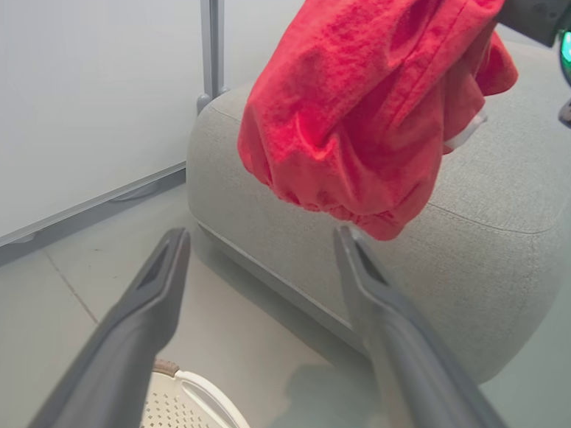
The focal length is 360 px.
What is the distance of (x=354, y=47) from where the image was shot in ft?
0.441

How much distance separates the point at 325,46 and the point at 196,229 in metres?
0.669

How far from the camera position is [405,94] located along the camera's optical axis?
0.143 m

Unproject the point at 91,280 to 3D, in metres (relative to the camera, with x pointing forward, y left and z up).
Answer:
(0.637, 0.351, -0.121)

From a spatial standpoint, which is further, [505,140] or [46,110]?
[46,110]

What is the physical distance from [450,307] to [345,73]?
31.6 cm

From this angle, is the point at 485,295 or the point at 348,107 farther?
the point at 485,295

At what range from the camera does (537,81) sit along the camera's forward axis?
0.617 metres

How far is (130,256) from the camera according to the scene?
27.19 inches

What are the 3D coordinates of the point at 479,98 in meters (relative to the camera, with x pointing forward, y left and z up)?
(0.162, -0.088, 0.053)

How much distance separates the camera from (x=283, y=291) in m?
0.571

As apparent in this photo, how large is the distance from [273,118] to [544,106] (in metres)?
0.565

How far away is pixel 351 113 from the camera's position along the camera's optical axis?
15.4 centimetres

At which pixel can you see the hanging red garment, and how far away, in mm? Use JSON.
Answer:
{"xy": [363, 78], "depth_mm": 136}

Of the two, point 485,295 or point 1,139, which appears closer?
point 485,295

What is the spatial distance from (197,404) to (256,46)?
79.8 cm

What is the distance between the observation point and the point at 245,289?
661 millimetres

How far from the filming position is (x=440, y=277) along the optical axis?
37.1 centimetres
